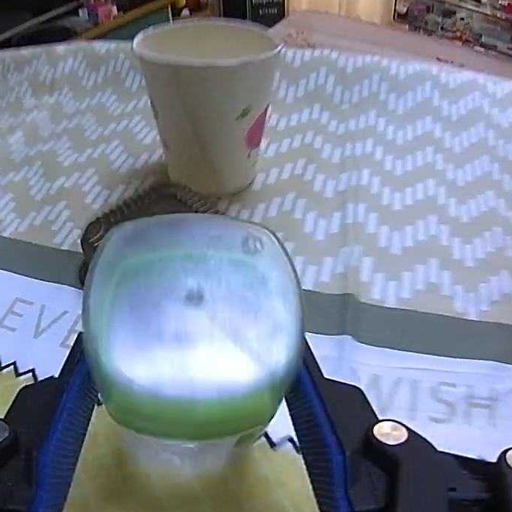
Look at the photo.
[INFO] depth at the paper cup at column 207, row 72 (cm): 20.7
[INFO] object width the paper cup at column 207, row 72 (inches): 2.5
